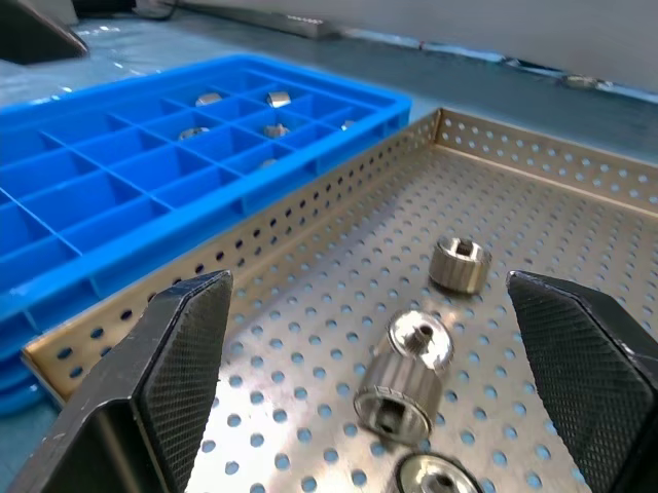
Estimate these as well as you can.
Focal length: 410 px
Question: Point (256, 233) farther than the rollers at (418, 340) by (cm)? Digits only.
Answer: 4.4

Question: Taking 100 cm as the threshold, is point (290, 36) beyond it from the camera? Reply YES or NO.
Answer: NO

Question: How far is point (176, 233) from me, looking through this camera (cm)? Digits only.
Answer: 21.4

Question: Which is the closer of the two, point (545, 371) or point (425, 259)?
Answer: point (545, 371)

Question: how about point (478, 202), is it farther than 20 cm from the camera
Reply YES or NO.
Answer: YES

Question: What distance separates point (606, 251) from the camera (cm)? Digits only.
Answer: 30.4

